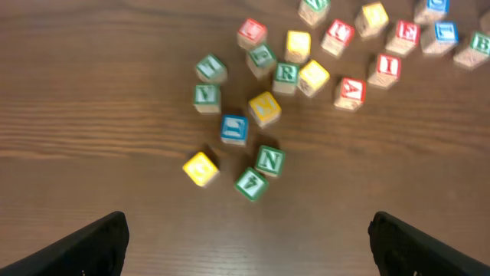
If a wiper moved leftward across the whole photo, which would it pass later, the red-rimmed cube at pixel x=339, y=35 or the block at pixel x=200, y=168? -> the block
If a laser pointer's dot moved from the block at pixel x=200, y=168 to the red-rimmed cube at pixel x=339, y=35 on a screen displaying this picture, would it travel right or left? -> right
